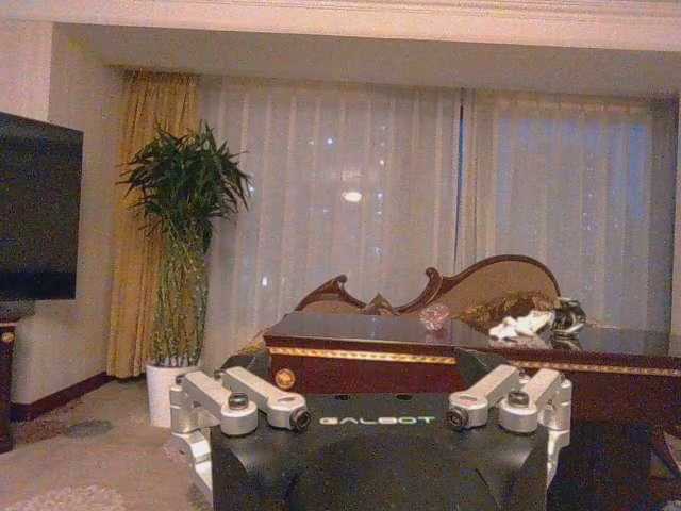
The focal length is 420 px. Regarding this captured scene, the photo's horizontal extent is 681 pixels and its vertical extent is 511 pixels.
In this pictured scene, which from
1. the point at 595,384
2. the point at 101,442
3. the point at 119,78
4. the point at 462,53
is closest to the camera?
the point at 595,384

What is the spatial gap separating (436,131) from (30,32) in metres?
2.716

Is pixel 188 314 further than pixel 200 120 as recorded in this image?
No

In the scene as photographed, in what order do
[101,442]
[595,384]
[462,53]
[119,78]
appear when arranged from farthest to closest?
[119,78] → [462,53] → [101,442] → [595,384]

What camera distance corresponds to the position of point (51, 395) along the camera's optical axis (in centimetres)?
257.9

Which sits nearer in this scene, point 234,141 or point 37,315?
point 37,315

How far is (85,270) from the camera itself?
9.416 feet

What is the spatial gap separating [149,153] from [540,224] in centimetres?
282.8

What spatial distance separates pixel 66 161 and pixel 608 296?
3812 millimetres

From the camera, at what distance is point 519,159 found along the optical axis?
3311 millimetres

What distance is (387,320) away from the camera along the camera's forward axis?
4.142ft

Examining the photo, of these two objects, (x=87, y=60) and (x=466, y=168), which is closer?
(x=87, y=60)

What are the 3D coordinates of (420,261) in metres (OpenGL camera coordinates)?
(0.612, -0.003, -3.267)

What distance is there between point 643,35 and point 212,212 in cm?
272.3

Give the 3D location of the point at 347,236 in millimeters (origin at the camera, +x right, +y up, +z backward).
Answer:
(42, 188, -3284)

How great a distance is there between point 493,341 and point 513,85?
260.8 centimetres

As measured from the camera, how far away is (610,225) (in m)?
3.270

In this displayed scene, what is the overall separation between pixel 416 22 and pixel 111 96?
2.210 metres

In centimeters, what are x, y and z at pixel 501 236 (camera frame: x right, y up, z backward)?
(125.4, 18.9, -329.2)

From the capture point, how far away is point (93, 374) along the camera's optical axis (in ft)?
9.848

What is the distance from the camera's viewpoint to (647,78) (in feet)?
8.970

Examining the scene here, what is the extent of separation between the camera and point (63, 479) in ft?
6.003

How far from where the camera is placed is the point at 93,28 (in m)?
2.468
